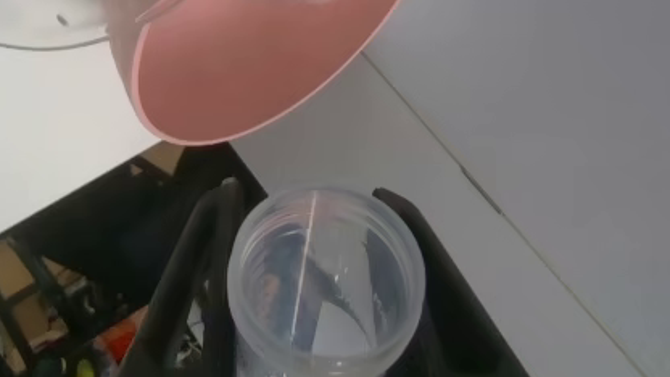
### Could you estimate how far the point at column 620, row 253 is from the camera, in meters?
That's 0.342 meters.

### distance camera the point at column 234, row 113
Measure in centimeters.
Roughly 27.3 centimeters.

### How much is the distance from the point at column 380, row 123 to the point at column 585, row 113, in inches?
Straight line: 7.3 inches.

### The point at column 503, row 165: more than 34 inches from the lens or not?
no

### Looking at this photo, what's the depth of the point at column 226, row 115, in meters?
Looks like 0.269 meters.

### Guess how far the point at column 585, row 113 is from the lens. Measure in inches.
The point at column 585, row 113 sits about 12.1 inches away.

